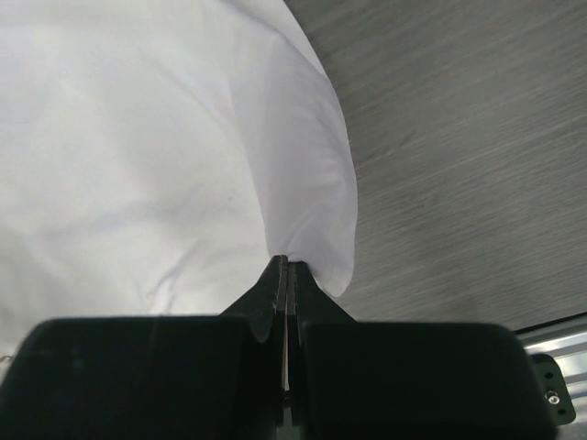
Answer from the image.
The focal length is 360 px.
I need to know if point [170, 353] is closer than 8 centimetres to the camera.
yes
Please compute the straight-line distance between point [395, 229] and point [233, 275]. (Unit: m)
Measured in 3D, the distance from point [395, 229] to point [233, 275] is 0.150 metres.
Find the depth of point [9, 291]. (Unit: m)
The distance from the camera to point [9, 291] is 0.382 metres.
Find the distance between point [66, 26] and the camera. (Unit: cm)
The camera is separated from point [66, 26] by 28.5 centimetres.
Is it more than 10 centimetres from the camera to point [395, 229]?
yes
